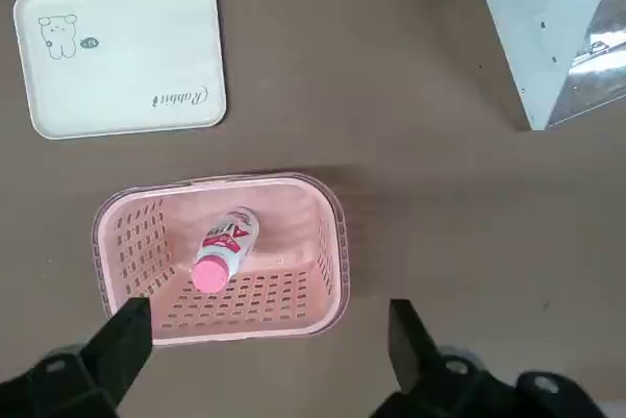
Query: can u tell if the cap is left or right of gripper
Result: left
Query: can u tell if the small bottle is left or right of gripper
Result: left
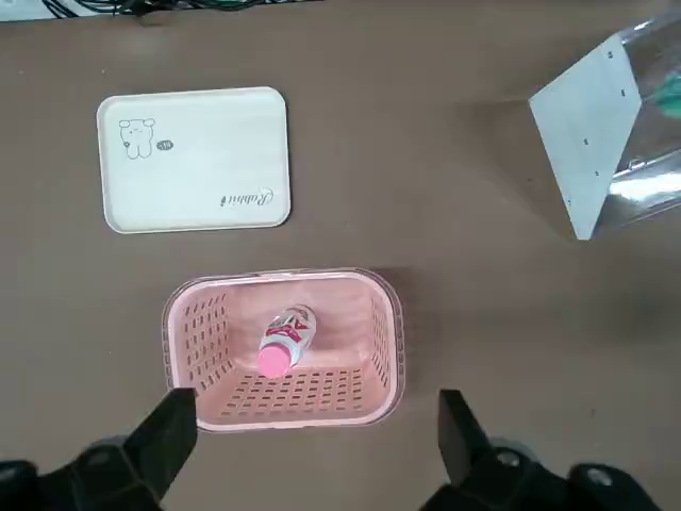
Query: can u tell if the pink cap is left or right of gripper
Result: left
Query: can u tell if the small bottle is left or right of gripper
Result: left
